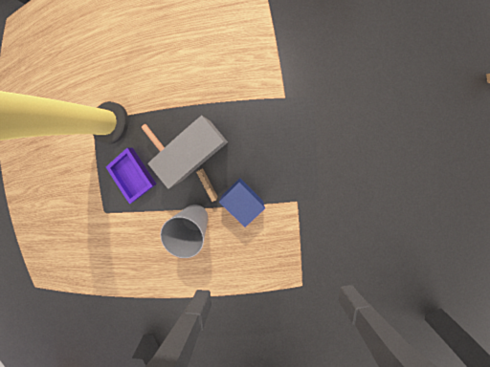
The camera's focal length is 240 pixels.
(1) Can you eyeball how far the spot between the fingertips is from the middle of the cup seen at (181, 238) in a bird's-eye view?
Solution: roughly 13.6 cm
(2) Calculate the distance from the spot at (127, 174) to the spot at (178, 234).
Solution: roughly 16.8 cm
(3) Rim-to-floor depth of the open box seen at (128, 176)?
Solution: roughly 1.8 cm
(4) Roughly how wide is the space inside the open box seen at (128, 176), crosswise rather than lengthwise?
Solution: roughly 5.1 cm
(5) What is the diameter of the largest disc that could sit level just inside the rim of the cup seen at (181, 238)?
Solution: roughly 7.0 cm
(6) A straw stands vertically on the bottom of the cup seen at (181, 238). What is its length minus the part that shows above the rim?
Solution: roughly 10.7 cm
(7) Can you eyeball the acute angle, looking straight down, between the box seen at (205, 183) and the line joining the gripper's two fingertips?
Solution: roughly 65 deg
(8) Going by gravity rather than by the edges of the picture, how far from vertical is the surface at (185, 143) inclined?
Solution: roughly 90 deg
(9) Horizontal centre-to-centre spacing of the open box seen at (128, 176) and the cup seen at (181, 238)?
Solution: roughly 15.9 cm
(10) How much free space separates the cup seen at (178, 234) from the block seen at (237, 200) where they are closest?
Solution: roughly 4.1 cm
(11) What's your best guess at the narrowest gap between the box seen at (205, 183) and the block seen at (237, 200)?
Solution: roughly 0.9 cm
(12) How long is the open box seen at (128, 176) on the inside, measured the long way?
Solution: roughly 7.8 cm
